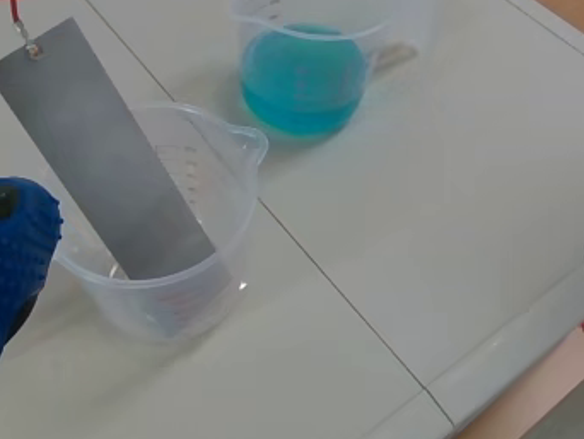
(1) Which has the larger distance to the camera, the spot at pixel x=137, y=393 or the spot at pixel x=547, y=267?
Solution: Looks like the spot at pixel x=547, y=267.
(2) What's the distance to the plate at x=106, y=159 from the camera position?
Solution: It's 11.5 in away.
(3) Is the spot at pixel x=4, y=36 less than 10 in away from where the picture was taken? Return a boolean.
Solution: false
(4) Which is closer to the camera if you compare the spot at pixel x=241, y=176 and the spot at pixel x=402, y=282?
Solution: The spot at pixel x=241, y=176, I think.
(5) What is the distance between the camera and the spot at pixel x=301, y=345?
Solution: 13.0 in.
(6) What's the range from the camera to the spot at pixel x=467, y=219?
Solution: Its depth is about 14.9 in.
